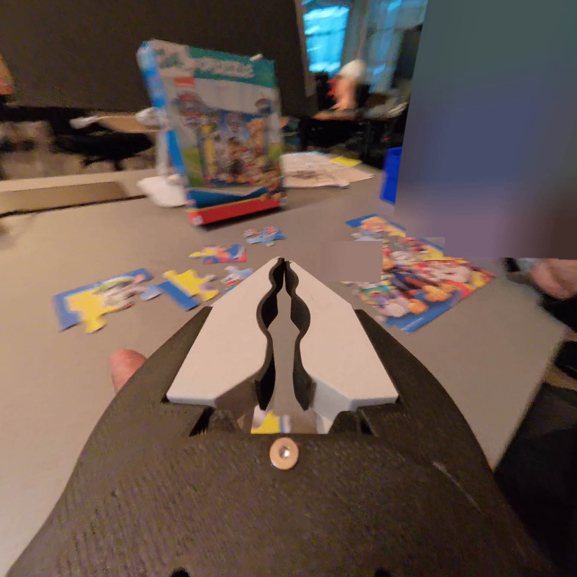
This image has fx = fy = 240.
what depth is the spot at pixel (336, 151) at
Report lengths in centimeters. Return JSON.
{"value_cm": 343.6}
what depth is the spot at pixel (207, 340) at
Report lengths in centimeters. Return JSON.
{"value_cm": 8.2}
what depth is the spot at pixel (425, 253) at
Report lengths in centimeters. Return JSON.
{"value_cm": 39.2}
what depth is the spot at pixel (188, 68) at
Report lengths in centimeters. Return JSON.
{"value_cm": 30.6}
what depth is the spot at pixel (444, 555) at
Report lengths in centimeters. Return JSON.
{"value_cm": 3.8}
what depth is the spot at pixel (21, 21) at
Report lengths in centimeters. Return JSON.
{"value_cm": 26.7}
